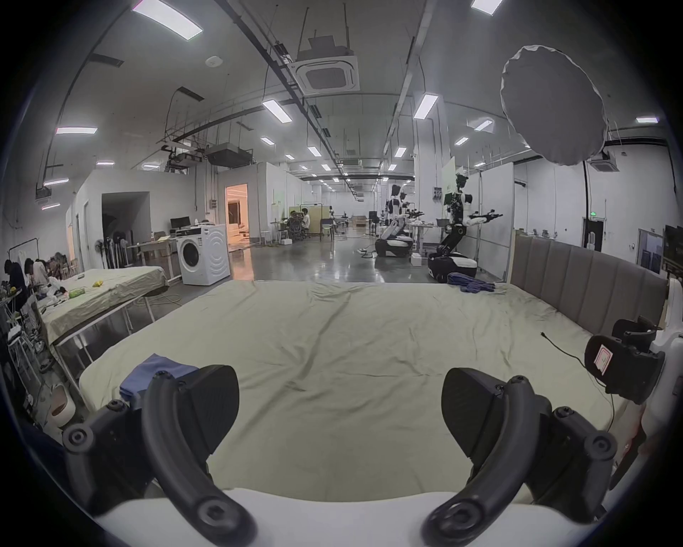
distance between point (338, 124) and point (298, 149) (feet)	6.1
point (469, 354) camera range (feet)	1.6
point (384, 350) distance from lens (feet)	1.8
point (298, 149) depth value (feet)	22.6
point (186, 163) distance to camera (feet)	17.2
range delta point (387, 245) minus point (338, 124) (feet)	-6.8
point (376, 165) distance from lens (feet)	24.4
